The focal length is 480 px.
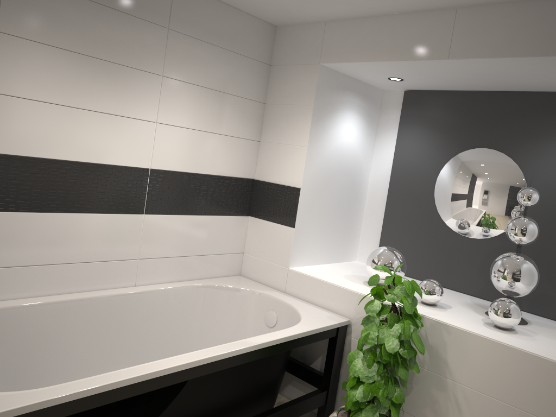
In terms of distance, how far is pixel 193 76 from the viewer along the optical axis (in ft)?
9.96

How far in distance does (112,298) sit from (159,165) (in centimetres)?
83

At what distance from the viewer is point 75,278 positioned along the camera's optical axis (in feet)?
8.76

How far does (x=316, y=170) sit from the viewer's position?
3.37 m

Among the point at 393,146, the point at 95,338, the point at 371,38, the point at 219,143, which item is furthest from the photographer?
the point at 393,146

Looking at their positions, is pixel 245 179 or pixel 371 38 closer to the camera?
pixel 371 38

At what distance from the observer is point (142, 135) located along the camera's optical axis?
9.30ft

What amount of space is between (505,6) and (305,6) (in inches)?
44.7

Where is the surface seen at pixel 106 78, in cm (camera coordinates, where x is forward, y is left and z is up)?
(262, 94, 62)

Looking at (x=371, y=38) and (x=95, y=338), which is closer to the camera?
(x=95, y=338)

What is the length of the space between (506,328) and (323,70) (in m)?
1.92

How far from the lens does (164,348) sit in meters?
3.03

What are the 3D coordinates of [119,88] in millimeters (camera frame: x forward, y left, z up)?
(2686, 886, 580)

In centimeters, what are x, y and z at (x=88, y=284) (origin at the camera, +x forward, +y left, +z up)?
(273, 107, -52)

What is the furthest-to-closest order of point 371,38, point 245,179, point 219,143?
point 245,179 > point 219,143 > point 371,38

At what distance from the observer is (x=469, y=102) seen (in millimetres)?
3353

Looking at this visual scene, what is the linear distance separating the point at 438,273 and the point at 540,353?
1183 mm

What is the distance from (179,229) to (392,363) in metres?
1.55

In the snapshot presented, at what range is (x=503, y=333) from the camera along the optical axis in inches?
99.3

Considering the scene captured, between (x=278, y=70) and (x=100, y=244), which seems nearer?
(x=100, y=244)

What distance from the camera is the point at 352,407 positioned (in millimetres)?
2469

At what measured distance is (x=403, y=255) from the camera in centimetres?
363

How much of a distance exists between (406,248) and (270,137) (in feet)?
4.31
